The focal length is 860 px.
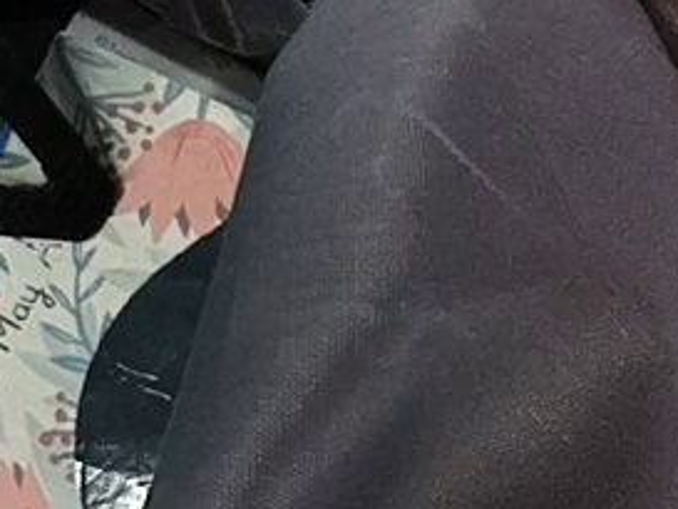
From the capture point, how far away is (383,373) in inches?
4.45

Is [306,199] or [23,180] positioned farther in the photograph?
[23,180]

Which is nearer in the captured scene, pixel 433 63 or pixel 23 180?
pixel 433 63

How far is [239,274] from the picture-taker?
0.12 m

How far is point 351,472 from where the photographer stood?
0.360 feet

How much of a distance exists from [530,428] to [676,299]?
0.04 m

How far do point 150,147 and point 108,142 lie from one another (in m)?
0.01

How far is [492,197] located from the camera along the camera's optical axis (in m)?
0.13

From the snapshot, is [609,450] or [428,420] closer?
[428,420]

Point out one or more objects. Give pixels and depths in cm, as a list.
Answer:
- floral paperback (1,500): 19.1 cm

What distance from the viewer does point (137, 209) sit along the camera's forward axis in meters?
0.20

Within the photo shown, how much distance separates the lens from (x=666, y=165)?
0.14 m

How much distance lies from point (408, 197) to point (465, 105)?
19 millimetres

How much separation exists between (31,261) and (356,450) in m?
0.12

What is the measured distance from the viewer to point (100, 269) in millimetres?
199

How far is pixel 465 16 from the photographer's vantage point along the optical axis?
0.13 metres

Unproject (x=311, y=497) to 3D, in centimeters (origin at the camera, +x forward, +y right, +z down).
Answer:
(10.4, -0.3, 3.0)

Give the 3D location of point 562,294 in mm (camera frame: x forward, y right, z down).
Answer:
(135, 36, 6)
